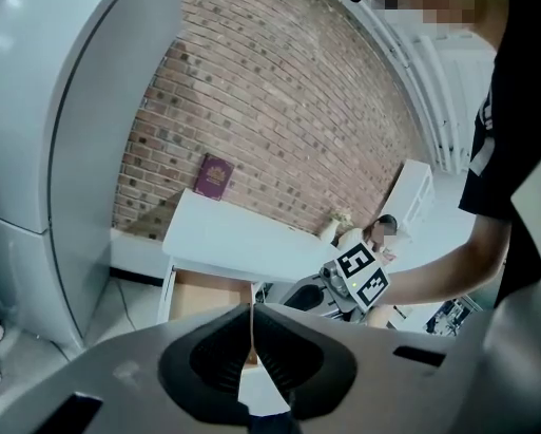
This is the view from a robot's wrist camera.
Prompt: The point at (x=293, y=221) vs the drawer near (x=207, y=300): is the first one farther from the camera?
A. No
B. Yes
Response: B

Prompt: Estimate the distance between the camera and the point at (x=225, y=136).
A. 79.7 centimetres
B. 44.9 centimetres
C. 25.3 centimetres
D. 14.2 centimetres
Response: A

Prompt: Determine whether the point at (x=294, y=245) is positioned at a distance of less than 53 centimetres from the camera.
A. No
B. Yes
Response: A

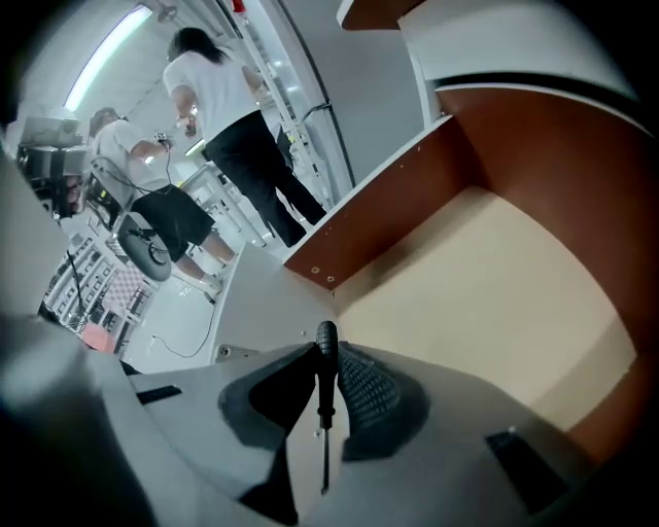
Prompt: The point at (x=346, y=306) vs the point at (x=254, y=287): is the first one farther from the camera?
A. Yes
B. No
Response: A

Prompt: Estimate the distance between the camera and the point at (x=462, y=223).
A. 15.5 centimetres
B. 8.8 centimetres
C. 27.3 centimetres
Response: A

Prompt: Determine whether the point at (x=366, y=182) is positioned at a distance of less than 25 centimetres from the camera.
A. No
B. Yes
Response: B

